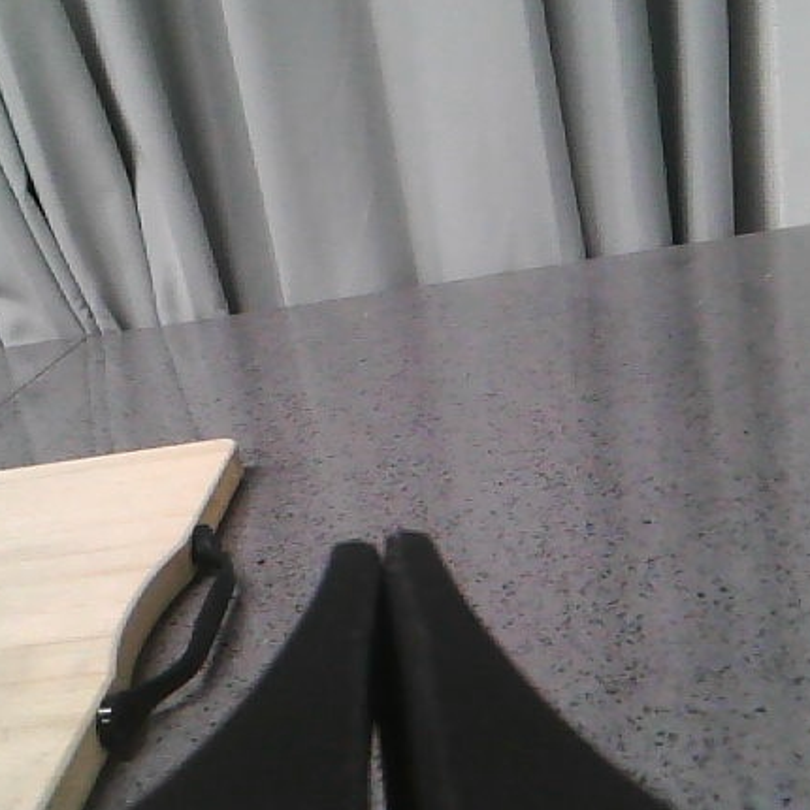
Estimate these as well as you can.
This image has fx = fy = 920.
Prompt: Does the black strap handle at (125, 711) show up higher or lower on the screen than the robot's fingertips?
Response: lower

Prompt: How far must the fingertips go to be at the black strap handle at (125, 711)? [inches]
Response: 7.2

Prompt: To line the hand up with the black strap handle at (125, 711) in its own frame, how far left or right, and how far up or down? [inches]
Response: 3.0 left / 4.7 down

